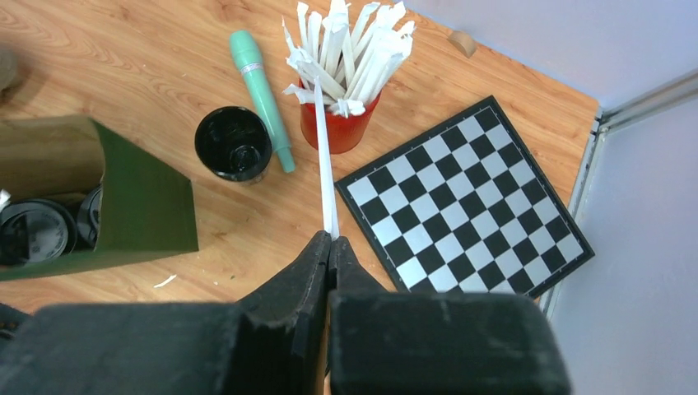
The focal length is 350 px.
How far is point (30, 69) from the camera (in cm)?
54.2
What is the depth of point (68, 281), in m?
0.498
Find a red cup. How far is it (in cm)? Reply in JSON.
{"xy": [345, 127], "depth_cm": 46.1}
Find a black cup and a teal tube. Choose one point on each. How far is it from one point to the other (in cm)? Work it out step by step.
Black cup: pixel (231, 139), depth ≈ 49.7 cm
Teal tube: pixel (245, 53), depth ≈ 54.4 cm
Offset in the image plane ≈ 14.2 cm
Depth offset = 54.4 − 49.7 = 4.7 cm
Straight-line distance = √(offset in the image plane² + depth offset²) = √(14.2² + 4.7²) = 15.0 cm
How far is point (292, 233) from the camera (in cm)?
54.6
